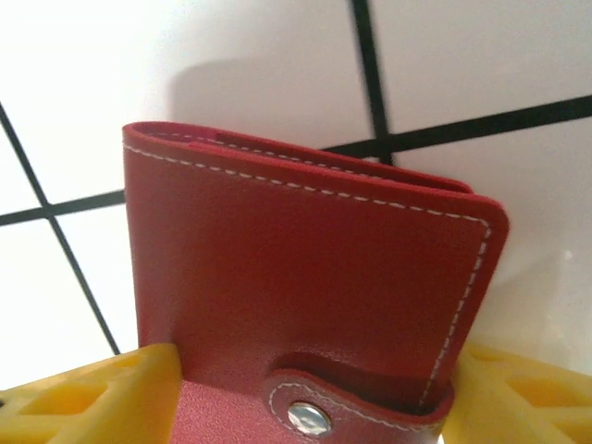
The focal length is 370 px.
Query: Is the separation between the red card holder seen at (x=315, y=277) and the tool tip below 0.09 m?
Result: yes
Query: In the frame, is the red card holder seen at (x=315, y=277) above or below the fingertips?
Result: above
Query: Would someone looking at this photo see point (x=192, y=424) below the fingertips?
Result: yes
